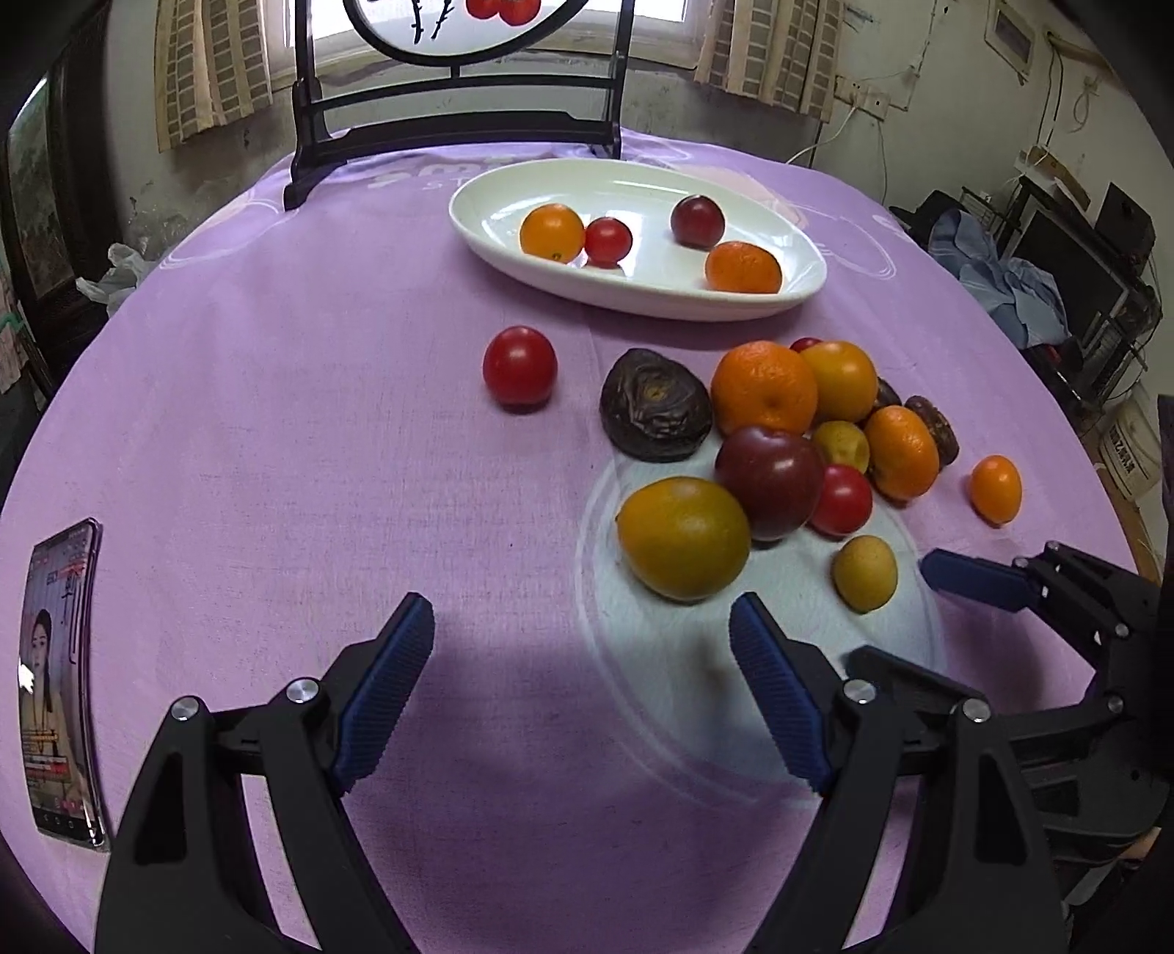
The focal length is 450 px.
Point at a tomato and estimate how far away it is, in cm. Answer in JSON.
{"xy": [519, 369], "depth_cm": 17.0}
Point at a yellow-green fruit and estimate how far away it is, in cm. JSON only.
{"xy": [682, 531], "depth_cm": 12.4}
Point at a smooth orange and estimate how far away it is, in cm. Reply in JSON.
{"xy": [764, 385], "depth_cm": 15.9}
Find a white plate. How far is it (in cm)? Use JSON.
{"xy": [523, 187], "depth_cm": 30.0}
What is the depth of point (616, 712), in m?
0.121
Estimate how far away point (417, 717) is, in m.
0.114
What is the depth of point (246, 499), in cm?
14.5
